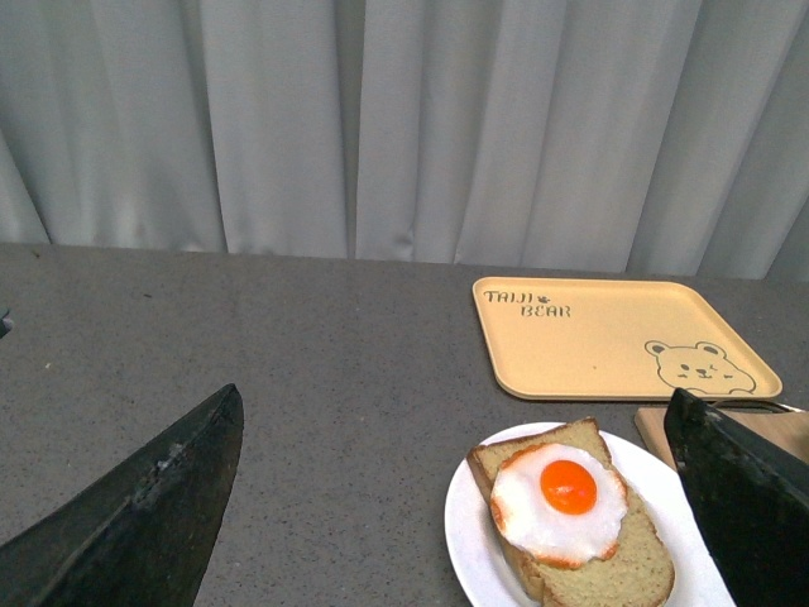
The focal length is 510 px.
gripper translation to the bread located at (638, 576) - 5.6in to the right; 9.4in down; 4.5in forward
the plate located at (484, 574) offset left or right of the jaws - 1.7in to the right
Up or down in image to aim the jaws at the plate located at (484, 574) - down
fingertip approach distance the plate located at (484, 574) - 4.7in
